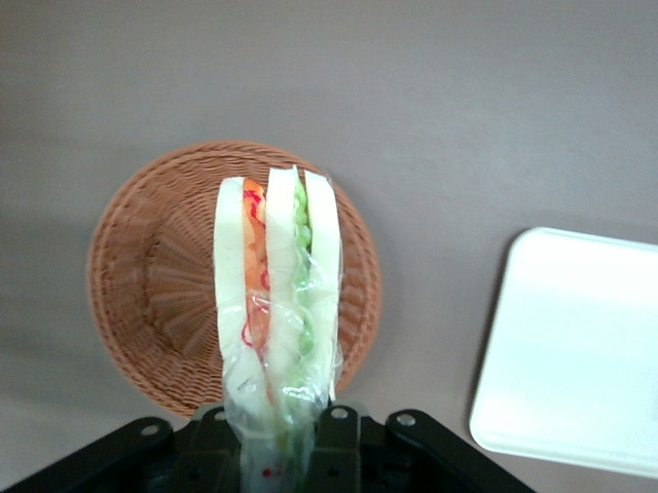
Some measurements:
Give me the depth of the sandwich near <276, 308>. 0.139 m
Camera-wise, point <257, 199> or the basket near <144, 298>, which is closer? point <257, 199>
Can you tell how far point <510, 397> is from the camera? 0.460 m
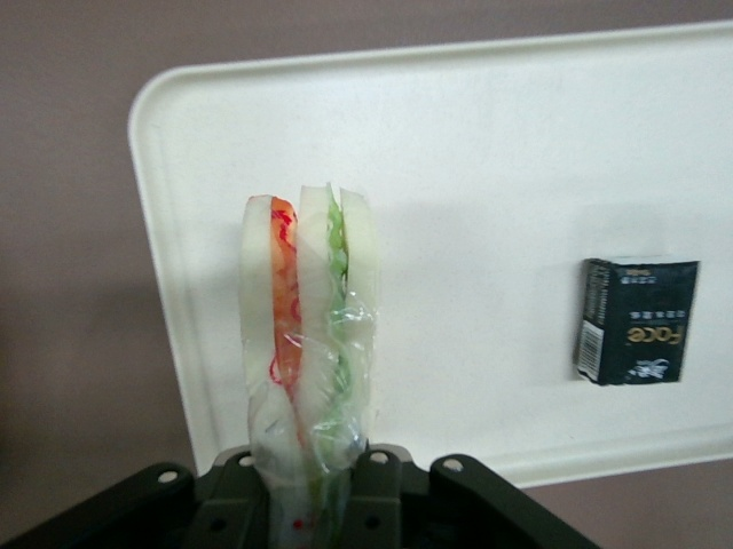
Give me the depth of the sandwich near <307, 344>. 0.139 m
Camera-wise, point <215, 516> or point <163, 16>, which is closer? point <215, 516>
Can you tell how far point <384, 355> is from the camera? 0.276 m
